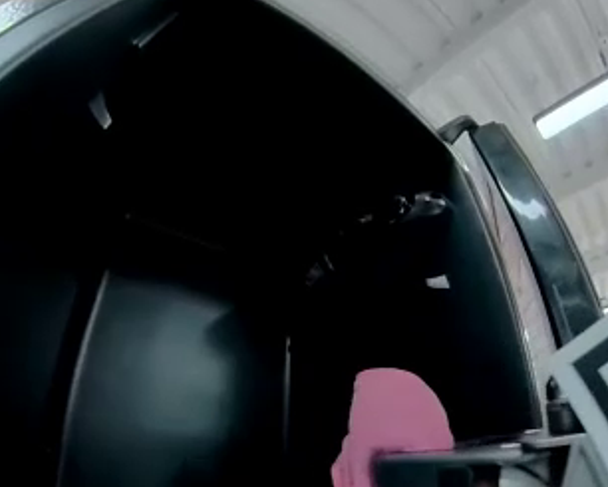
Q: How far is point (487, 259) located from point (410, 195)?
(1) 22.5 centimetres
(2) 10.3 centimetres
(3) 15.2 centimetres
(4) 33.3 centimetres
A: (2)
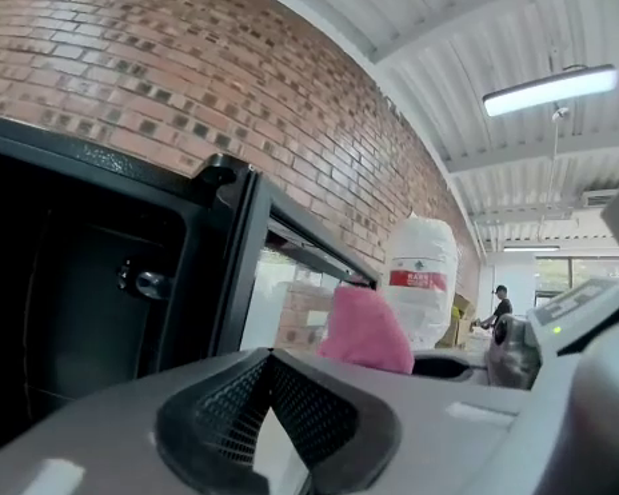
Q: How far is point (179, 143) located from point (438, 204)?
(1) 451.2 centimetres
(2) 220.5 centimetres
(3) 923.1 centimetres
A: (2)
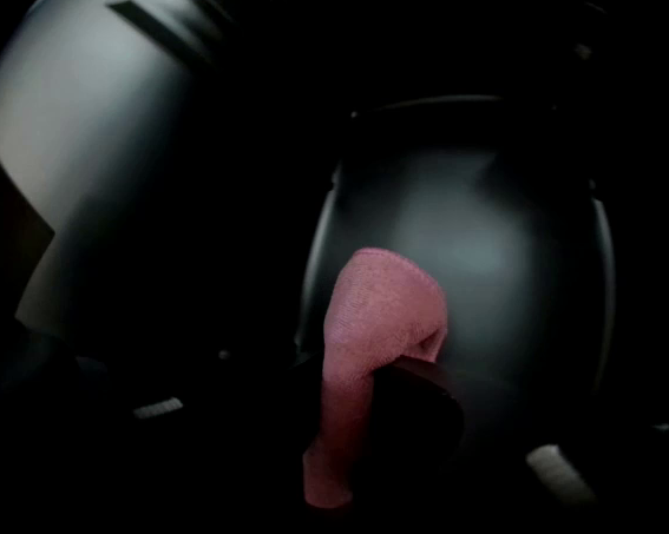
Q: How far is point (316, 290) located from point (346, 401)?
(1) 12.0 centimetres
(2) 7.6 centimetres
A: (1)
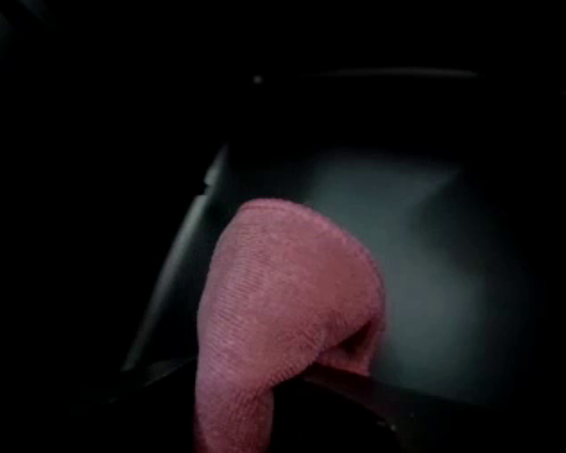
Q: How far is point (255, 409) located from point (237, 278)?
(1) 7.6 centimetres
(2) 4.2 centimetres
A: (2)
